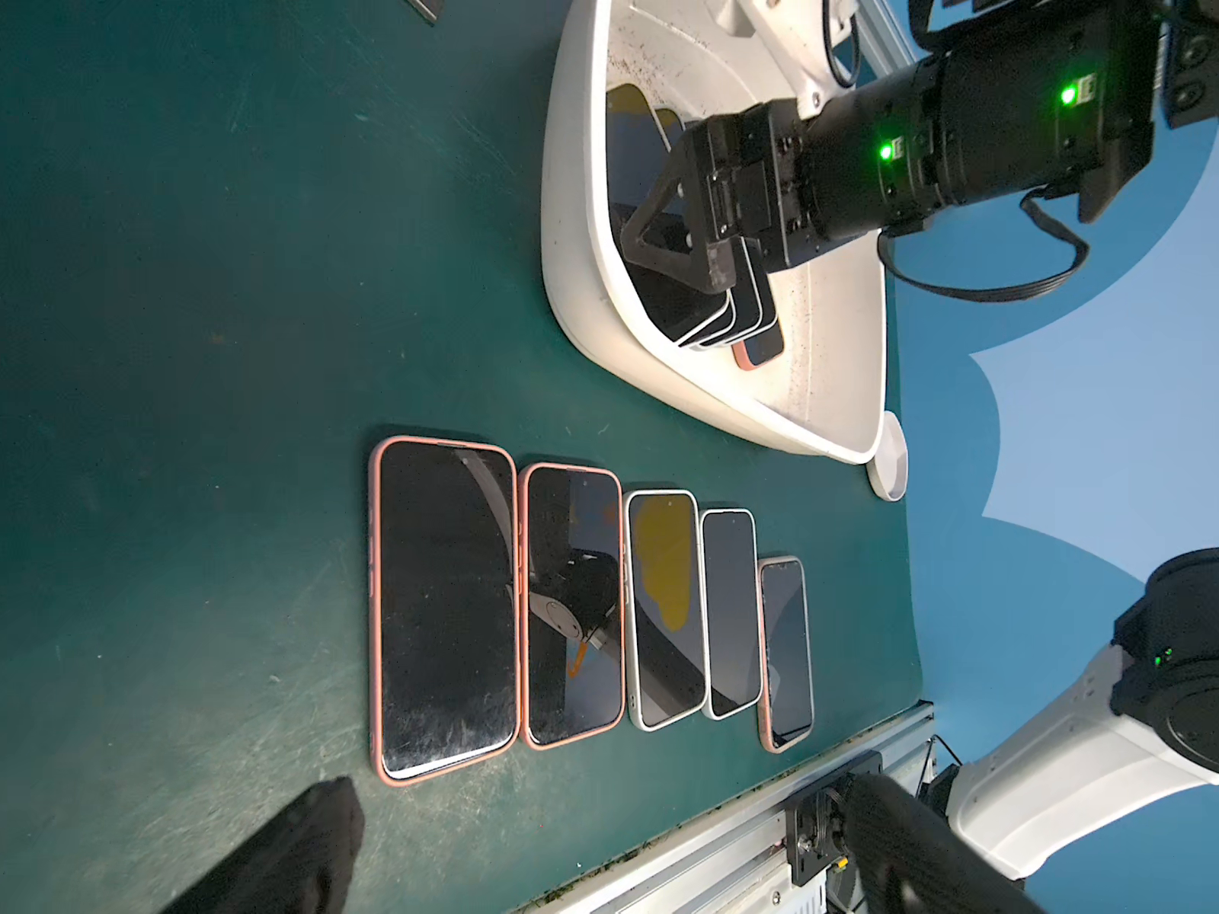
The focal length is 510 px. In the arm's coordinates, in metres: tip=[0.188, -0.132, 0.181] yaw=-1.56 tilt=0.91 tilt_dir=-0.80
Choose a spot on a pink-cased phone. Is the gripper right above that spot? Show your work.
Pink-cased phone: at (400, 439)
Where the gripper would land: (339, 655)
Offset right in the picture ≈ 0.019 m
Offset up in the picture ≈ 0.089 m
Picture right, in the arm's axes = (cos(yaw), sin(yaw)) = (cos(-1.56), sin(-1.56)) = (0.011, -1.000)
Picture up, in the arm's axes = (-sin(yaw), cos(yaw)) = (1.000, 0.011)
Move = offset right × picture right + offset up × picture up = 0.019 × (0.011, -1.000) + 0.089 × (1.000, 0.011) = (0.089, -0.018) m
New position = tip + move = (0.188, -0.132) + (0.089, -0.018) = (0.277, -0.150) m
Length of the move = √(0.089² + (-0.018)²) = 0.091 m
Lined up (within 0.02 m)? 0.091 ≥ 0.02, so no
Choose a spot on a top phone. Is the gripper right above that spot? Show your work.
Top phone: at (441, 487)
Where the gripper would land: (339, 655)
Offset right in the picture ≈ 0.039 m
Offset up in the picture ≈ 0.070 m
Picture right, in the arm's axes = (cos(yaw), sin(yaw)) = (cos(-1.56), sin(-1.56)) = (0.011, -1.000)
Picture up, in the arm's axes = (-sin(yaw), cos(yaw)) = (1.000, 0.011)
Move = offset right × picture right + offset up × picture up = 0.039 × (0.011, -1.000) + 0.070 × (1.000, 0.011) = (0.070, -0.038) m
New position = tip + move = (0.188, -0.132) + (0.070, -0.038) = (0.258, -0.170) m
Length of the move = √(0.070² + (-0.038)²) = 0.080 m
Lined up (within 0.02 m)? 0.080 ≥ 0.02, so no
